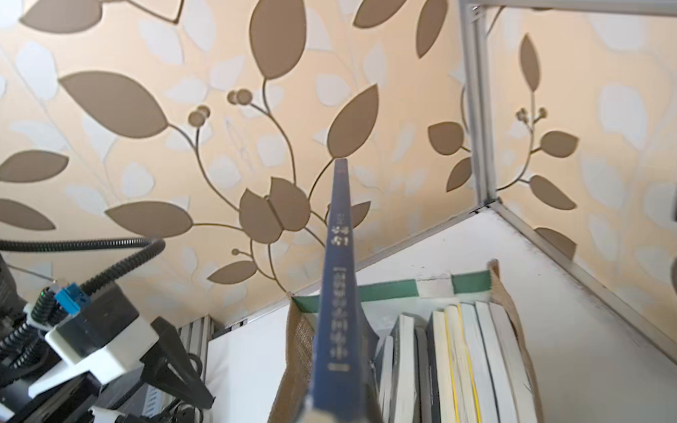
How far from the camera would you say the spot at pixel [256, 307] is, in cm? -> 84.3
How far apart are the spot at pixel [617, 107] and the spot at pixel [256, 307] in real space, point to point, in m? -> 0.777
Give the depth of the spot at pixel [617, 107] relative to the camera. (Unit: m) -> 0.432
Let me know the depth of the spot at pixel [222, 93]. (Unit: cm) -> 58.8
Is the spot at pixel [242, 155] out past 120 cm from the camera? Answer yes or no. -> No.
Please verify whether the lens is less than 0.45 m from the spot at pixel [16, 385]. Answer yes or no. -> Yes.
